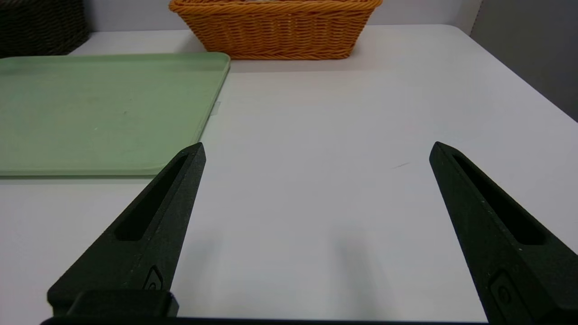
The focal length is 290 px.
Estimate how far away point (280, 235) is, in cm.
22.0
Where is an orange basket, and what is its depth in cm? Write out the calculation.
Pixel: (275, 32)
Edges: (191, 30), (362, 30)
Span in pixels = 362 - 191 = 171 px
True span: about 24.5 cm
Depth = focal length * true span / span in pixels = 290 * 24.5 / 171 = 41.5 cm
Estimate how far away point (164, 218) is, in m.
0.08
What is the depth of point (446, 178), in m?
0.10
